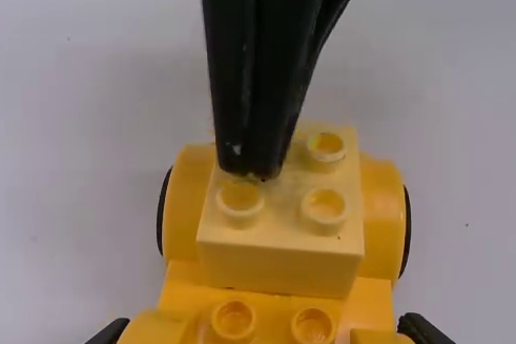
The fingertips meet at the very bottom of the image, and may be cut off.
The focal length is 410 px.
To center the gripper's aim on the pale yellow block at 284,241, which vertical direction in the camera picture?
Answer:
Up.
How far laterally do the gripper fingers have to travel to be aligned with the pale yellow block at 284,241?
Answer:
Right: 0.003 m.
